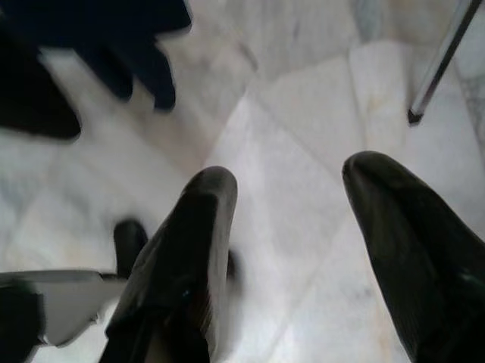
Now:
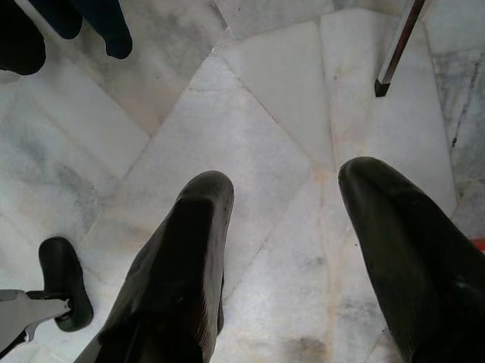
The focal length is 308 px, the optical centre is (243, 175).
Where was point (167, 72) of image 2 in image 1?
[203, 116]
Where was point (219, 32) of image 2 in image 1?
[251, 74]
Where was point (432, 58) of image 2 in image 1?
[461, 83]
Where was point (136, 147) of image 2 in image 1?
[178, 192]
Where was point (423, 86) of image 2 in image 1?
[456, 111]
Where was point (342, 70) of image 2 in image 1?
[374, 102]
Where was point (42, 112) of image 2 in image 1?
[84, 163]
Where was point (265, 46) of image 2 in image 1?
[297, 84]
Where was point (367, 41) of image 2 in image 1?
[396, 71]
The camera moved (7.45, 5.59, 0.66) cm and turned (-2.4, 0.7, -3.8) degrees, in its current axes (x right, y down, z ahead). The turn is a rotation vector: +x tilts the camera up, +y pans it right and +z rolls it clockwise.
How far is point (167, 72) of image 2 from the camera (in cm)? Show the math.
In image 1: (203, 116)
Lens distortion: small
Corrected for the turn = (203, 116) rotated by (2.4, -0.7, 3.8) degrees = (203, 100)
Shift in x = 203 - 167 = 36 px
Pixels from centre = 203 - 243 = -40 px
Depth = (focal length · move right - pixels from centre · move ahead) / shift = (308 · 7.45 - (-40) · 0.66) / 36 = (2294.6 - (-26.4)) / 36 = 2321 / 36 = 64.5 cm
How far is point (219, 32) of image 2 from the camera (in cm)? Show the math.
In image 1: (251, 74)
Lens distortion: small
Corrected for the turn = (251, 74) rotated by (2.4, -0.7, 3.8) degrees = (255, 60)
Shift in x = 255 - 219 = 36 px
Pixels from centre = 255 - 243 = 12 px
Depth = (focal length · move right - pixels from centre · move ahead) / shift = (308 · 7.45 - 12 · 0.66) / 36 = (2294.6 - 7.92) / 36 = 2286.68 / 36 = 63.5 cm
